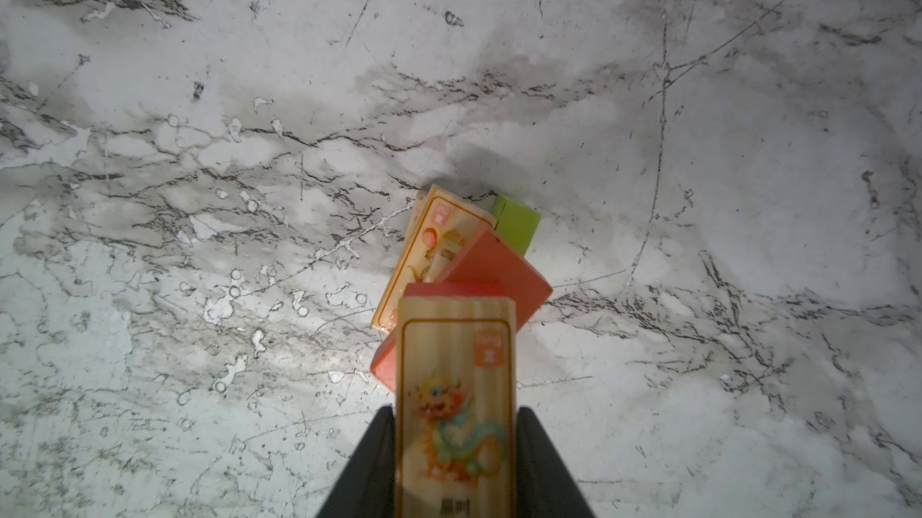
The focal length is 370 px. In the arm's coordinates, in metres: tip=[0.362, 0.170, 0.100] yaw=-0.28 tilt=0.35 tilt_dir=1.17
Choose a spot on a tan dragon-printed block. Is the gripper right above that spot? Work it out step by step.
Tan dragon-printed block: at (456, 358)
Going straight down, the gripper lands at: (454, 429)
Error right in the image ≈ 0.000 m
Error up in the image ≈ 0.023 m
Image right, in the arm's axes = (cos(yaw), sin(yaw)) = (cos(-0.28), sin(-0.28)) = (0.961, -0.276)
Image up, in the arm's axes = (-sin(yaw), cos(yaw)) = (0.276, 0.961)
Move = error right × image right + error up × image up = 0.000 × (0.961, -0.276) + 0.023 × (0.276, 0.961) = (0.006, 0.022) m
Target = tip + move = (0.362, 0.170) + (0.006, 0.022) = (0.368, 0.192) m
Distance to move = √(0.006² + 0.022²) = 0.023 m
Lined up (within 0.02 m)? 0.023 ≥ 0.02, so no
